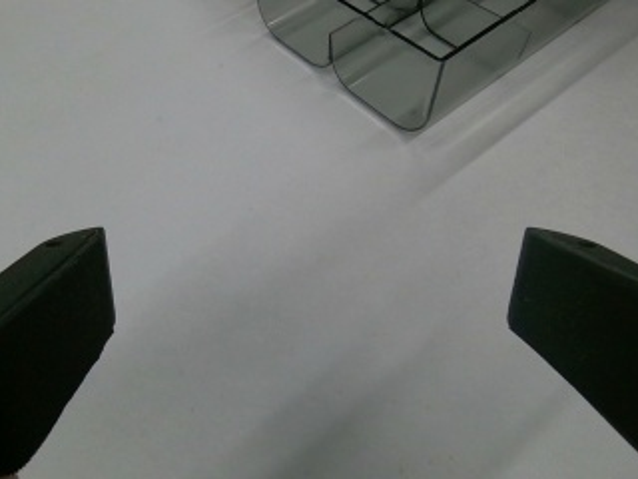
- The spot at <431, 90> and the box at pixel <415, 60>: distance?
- 1.3 centimeters
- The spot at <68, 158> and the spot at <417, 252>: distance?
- 16.9 centimeters
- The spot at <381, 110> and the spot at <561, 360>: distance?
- 14.5 centimeters
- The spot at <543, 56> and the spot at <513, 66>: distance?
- 1.8 centimeters
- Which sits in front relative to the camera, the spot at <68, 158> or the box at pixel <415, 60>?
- the box at pixel <415, 60>
